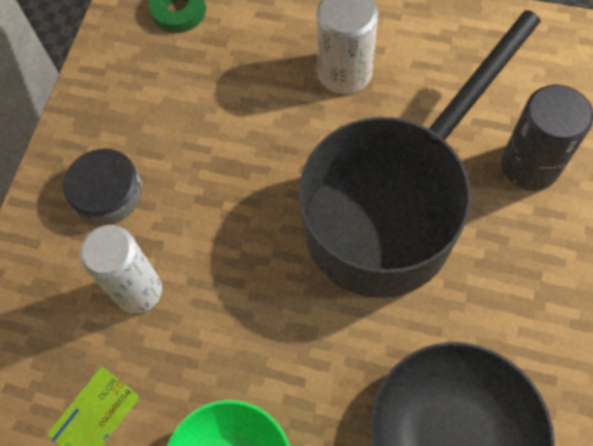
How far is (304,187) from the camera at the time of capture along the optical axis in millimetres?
786

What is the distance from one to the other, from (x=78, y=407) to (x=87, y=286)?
0.428 ft

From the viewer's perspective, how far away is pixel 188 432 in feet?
2.439

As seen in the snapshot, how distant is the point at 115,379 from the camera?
79.1cm

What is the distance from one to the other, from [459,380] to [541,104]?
0.287m

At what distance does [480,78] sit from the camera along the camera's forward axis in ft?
2.577

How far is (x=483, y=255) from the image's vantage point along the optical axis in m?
0.828

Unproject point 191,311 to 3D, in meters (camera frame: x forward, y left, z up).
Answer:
(0.817, 0.114, -0.095)

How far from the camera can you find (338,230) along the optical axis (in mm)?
840

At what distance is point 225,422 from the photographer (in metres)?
0.758

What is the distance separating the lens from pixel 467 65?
91.8 centimetres

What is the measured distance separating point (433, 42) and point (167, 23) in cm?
33.2

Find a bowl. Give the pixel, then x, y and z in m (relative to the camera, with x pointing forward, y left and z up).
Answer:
(462, 436), at (0.756, -0.162, -0.208)

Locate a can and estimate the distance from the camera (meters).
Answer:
(346, 40), 0.803 meters

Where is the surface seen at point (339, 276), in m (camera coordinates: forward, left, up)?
(0.787, -0.044, -0.055)
